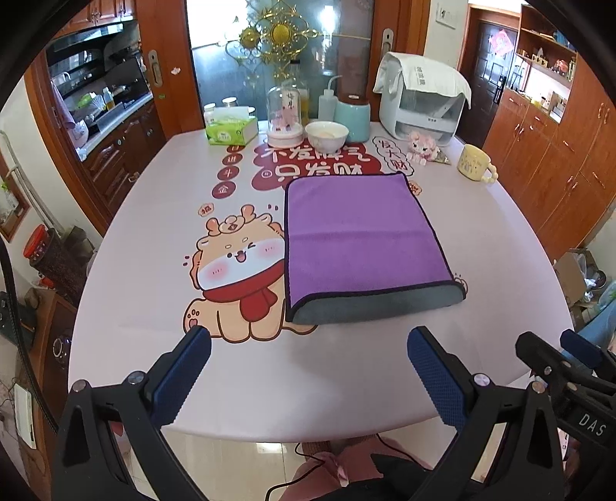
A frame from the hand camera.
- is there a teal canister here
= Yes
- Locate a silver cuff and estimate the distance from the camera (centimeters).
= Not visible
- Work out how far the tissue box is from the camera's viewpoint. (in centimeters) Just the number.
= 56.8
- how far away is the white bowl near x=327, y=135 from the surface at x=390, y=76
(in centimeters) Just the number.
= 31.0
